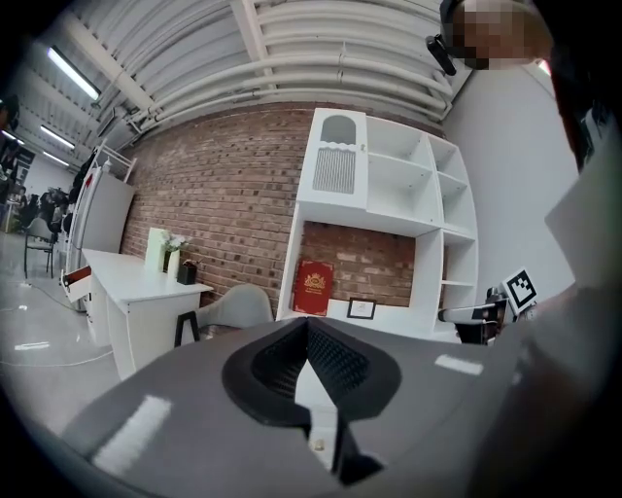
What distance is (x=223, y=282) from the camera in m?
0.905

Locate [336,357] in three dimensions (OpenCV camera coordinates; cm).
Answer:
(1.6, 6.4, 7.3)

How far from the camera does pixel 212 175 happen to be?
103.7 centimetres

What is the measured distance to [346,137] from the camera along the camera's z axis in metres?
0.647

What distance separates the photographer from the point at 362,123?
2.149 feet

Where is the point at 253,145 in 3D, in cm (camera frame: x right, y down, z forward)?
(-47.4, -86.4, 105.4)

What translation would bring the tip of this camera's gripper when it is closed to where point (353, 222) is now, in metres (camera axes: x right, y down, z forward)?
(0.227, -0.187, 0.648)

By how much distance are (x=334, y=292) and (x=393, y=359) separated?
84.7cm

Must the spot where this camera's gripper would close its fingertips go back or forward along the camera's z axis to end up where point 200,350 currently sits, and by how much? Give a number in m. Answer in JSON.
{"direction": "back", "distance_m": 0.057}

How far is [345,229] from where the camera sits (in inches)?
35.73

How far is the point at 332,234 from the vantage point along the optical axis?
2.977 ft

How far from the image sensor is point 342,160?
628mm

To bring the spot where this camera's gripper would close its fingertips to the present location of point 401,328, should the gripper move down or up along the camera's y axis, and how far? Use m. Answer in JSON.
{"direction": "down", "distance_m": 0.366}

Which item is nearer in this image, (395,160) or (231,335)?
(231,335)

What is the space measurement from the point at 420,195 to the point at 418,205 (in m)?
0.066

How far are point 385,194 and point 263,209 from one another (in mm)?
809

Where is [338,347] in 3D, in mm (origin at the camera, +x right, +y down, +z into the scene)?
(16, 56, 72)

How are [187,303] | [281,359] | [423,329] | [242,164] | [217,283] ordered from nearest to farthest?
1. [281,359]
2. [423,329]
3. [187,303]
4. [217,283]
5. [242,164]

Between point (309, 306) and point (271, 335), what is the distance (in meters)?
0.689

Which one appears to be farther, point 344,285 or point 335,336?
point 344,285

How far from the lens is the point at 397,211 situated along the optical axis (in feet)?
2.742

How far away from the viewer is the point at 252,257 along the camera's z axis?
0.918 meters

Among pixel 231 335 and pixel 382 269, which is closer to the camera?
pixel 231 335

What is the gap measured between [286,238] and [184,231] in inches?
34.56

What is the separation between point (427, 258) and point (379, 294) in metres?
0.353

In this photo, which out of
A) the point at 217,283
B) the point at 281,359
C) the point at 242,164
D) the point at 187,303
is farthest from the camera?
the point at 242,164

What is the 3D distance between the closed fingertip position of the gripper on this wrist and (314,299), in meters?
0.651
